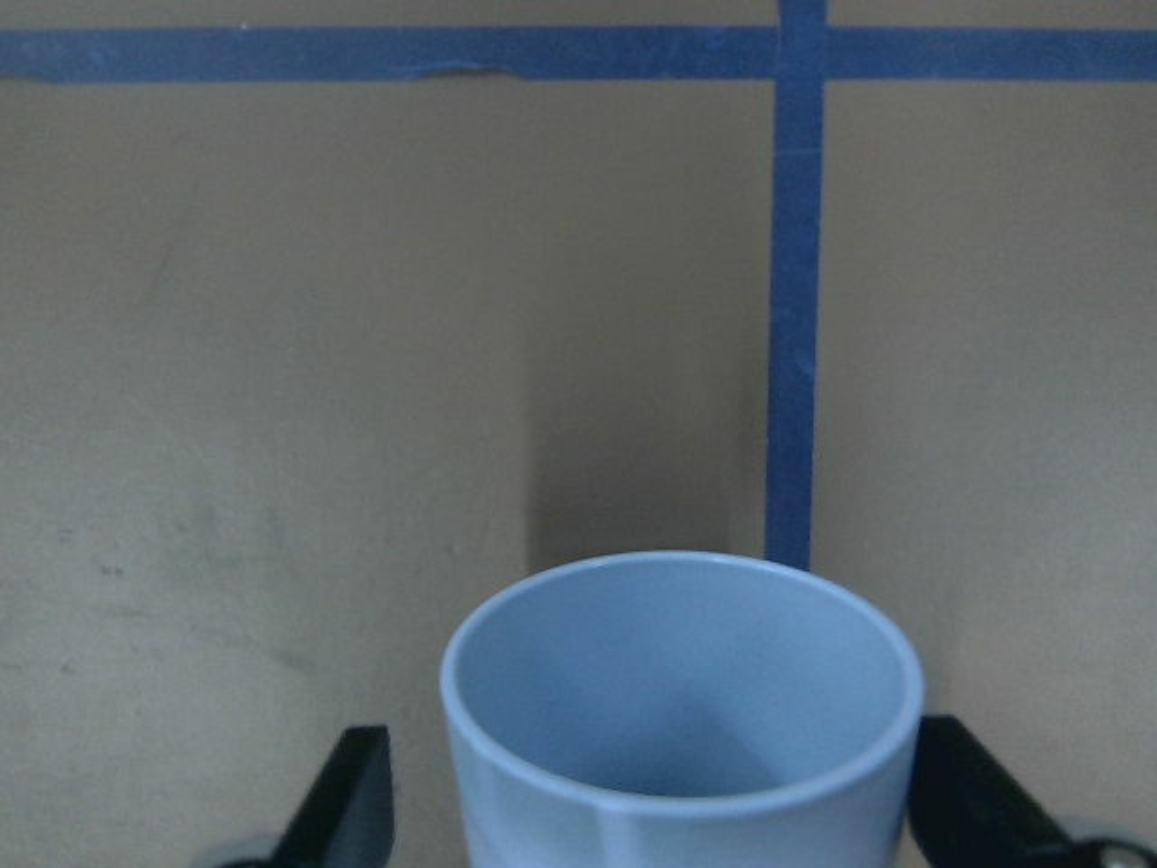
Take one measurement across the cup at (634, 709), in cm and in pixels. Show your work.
Real size ≈ 8.0 cm
Edges: (445, 709), (921, 709)
Size in the image = 921 - 445 = 476 px
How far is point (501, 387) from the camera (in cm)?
17.3
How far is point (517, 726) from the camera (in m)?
0.162
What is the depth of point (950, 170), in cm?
16.9
